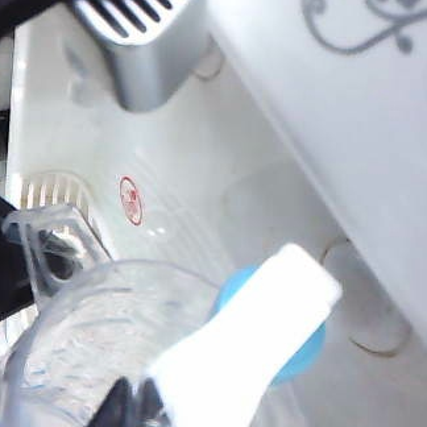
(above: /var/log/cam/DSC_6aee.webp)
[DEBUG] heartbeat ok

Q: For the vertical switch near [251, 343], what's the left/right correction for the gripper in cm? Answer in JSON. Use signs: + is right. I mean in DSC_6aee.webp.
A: {"right_cm": 2.0}
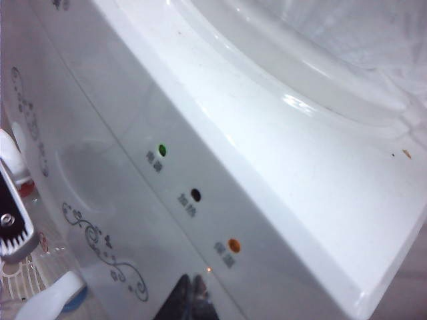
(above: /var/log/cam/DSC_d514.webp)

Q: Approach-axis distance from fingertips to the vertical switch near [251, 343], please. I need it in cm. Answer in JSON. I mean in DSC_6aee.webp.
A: {"answer_cm": 0.7}
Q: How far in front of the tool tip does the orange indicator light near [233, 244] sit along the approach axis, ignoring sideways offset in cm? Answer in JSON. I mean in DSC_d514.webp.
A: {"answer_cm": 1.6}
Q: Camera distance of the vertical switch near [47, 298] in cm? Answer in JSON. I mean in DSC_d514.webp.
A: {"answer_cm": 18.9}
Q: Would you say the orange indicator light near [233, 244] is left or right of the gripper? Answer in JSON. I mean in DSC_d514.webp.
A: {"answer": "right"}
